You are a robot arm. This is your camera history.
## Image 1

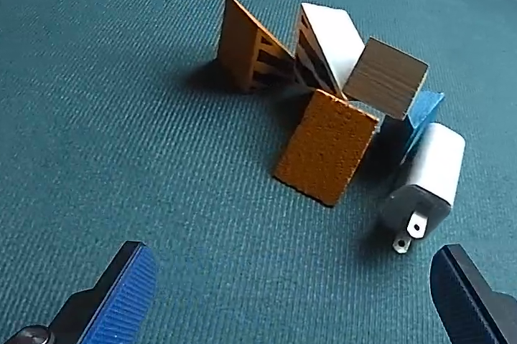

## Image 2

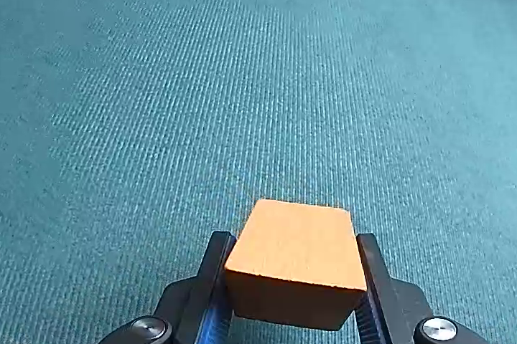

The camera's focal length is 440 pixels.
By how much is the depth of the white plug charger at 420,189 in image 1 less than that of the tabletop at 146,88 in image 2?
3.8 cm
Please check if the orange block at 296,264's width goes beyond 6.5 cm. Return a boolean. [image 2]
false
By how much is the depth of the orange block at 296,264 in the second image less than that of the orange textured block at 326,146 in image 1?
8.8 cm
